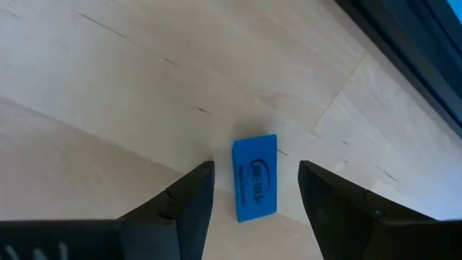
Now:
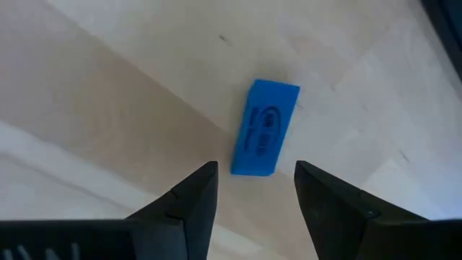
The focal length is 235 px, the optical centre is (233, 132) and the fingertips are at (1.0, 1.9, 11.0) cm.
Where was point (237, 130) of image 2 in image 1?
[233, 187]
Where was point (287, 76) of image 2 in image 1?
[265, 130]
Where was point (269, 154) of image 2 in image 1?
[267, 198]
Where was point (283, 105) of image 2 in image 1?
[266, 154]
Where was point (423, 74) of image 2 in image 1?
[393, 104]
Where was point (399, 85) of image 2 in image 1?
[373, 118]
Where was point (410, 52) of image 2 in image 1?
[376, 88]
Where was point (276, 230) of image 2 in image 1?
out of view
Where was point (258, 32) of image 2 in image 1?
[230, 99]
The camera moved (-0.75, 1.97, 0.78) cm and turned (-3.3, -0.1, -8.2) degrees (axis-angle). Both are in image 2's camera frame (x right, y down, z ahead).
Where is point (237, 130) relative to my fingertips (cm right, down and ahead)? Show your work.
In image 1: (233, 187)
Lens distortion: small
Without the rotation = (233, 187) rotated by (3.3, 0.1, 8.2) degrees = (227, 172)
Shift in y = 172 - 130 = 42 px
Pixels from centre = 172 - 132 = 40 px
Depth = (focal length * move down - pixels from centre * move ahead) / shift = (235 * 1.97 - 40 * 0.78) / 42 = (462.95 - 31.2) / 42 = 431.75 / 42 = 10.3 cm
Right of the camera = (x - centre x) * depth / focal length = (237 - 233) * 10.3 / 235 = 0.2 cm
Down from the camera = (y - centre y) * depth / focal length = (130 - 132) * 10.3 / 235 = -0.1 cm
Offset = (right, down, depth) - fingertips = (0.2, -0.1, 10.3) - (1.0, 1.9, 11.0) = (-0.8, -2.0, -0.7) cm
Between the fingers? no
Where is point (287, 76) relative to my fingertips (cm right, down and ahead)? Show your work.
In image 1: (265, 130)
Lens distortion: small
Without the rotation = (265, 130) rotated by (3.3, 0.1, 8.2) degrees = (266, 121)
Shift in y = 121 - 76 = 45 px
Pixels from centre = 121 - 132 = -11 px
Depth = (focal length * move down - pixels from centre * move ahead) / shift = (235 * 1.97 - (-11) * 0.78) / 45 = (462.95 - (-8.58)) / 45 = 471.53 / 45 = 10.5 cm
Right of the camera = (x - centre x) * depth / focal length = (287 - 233) * 10.5 / 235 = 2.4 cm
Down from the camera = (y - centre y) * depth / focal length = (76 - 132) * 10.5 / 235 = -2.5 cm
Offset = (right, down, depth) - fingertips = (2.4, -2.5, 10.5) - (1.0, 1.9, 11.0) = (1.4, -4.4, -0.5) cm
Between the fingers? no
